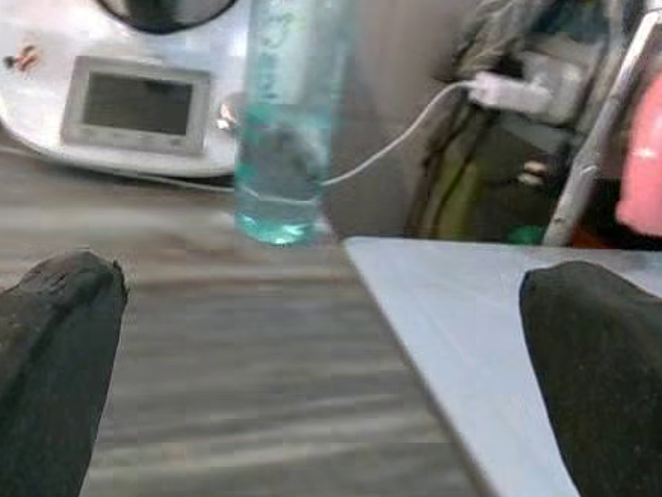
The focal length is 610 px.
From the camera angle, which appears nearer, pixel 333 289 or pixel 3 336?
pixel 3 336

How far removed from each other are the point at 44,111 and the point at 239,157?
7.73 inches

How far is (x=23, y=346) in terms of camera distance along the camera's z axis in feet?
0.216

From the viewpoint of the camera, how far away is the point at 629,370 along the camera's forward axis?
0.076 meters

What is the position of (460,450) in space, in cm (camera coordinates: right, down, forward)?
(6.1, 9.6, 29.3)

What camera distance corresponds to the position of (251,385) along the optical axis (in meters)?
0.301

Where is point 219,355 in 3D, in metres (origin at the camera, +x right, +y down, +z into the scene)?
(-0.060, 0.057, 0.320)

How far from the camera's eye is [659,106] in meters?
0.486

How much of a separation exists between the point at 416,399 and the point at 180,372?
12.1 centimetres

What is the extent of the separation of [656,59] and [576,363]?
0.497 metres

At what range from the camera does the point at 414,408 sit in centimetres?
31.0

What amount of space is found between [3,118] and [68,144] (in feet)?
0.200

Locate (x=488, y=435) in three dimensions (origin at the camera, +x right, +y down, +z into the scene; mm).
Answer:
(79, 95, 313)

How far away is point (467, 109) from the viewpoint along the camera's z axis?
0.755 m

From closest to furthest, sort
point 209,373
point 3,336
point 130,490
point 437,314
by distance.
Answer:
1. point 3,336
2. point 130,490
3. point 209,373
4. point 437,314

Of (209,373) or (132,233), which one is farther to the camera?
(132,233)

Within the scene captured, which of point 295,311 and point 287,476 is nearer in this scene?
point 287,476

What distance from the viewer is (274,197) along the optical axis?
0.451 meters

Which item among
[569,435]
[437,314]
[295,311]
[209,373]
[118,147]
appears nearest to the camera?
[569,435]

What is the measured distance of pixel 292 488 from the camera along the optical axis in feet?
0.805

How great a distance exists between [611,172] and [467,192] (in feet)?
0.741

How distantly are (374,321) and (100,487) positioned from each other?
0.202 meters

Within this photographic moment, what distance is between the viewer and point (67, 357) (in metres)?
0.074
